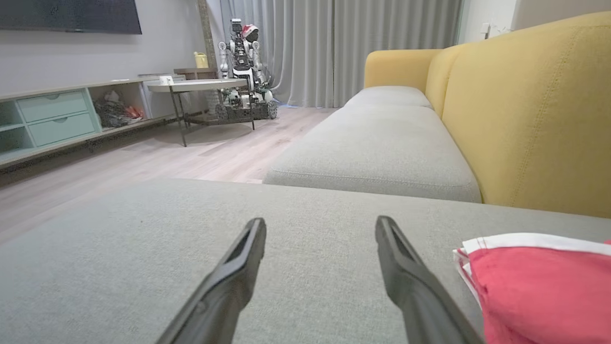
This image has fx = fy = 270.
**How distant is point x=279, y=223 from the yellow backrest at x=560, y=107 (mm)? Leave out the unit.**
515

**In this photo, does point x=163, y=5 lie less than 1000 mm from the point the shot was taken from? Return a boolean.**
false

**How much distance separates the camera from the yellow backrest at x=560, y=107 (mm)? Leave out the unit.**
446

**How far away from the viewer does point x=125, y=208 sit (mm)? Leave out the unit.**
480

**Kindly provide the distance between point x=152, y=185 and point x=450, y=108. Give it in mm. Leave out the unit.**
1179

